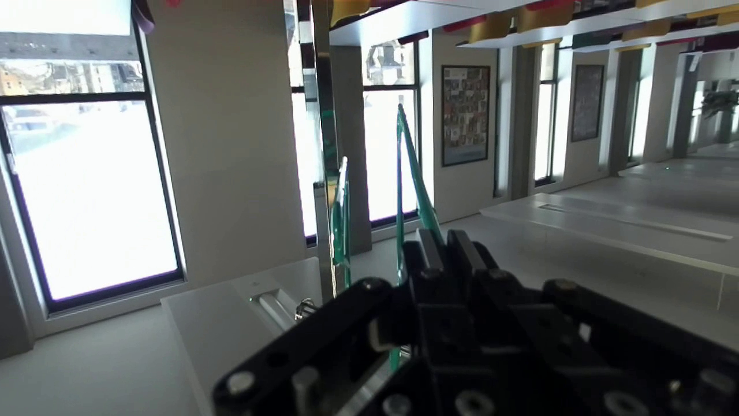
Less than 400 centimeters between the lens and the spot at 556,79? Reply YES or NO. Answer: NO
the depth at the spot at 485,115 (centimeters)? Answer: About 527 centimeters.
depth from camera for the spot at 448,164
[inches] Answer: It's 200 inches away.
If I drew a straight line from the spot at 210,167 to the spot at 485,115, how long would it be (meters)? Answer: That's roughly 3.59 meters.
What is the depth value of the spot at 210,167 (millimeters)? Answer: Close to 3434 millimeters.
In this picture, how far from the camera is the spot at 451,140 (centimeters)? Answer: About 502 centimeters from the camera.
